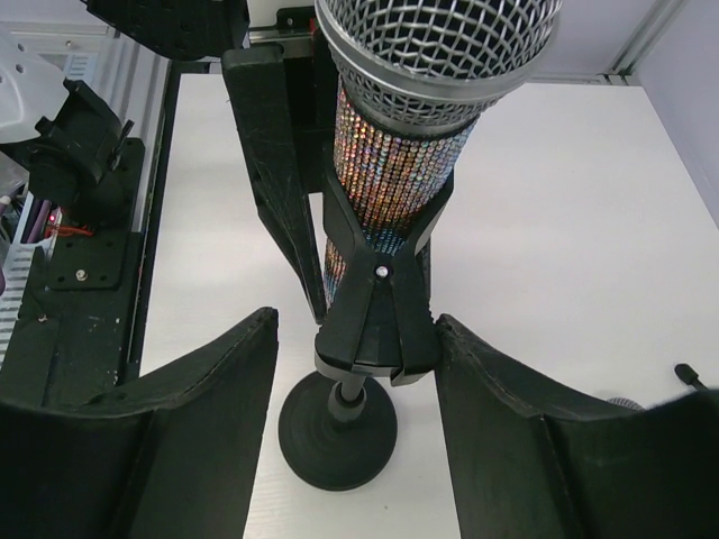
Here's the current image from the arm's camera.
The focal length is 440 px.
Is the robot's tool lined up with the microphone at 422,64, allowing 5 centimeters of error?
no
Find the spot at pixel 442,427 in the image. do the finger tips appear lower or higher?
higher
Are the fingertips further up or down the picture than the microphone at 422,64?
down
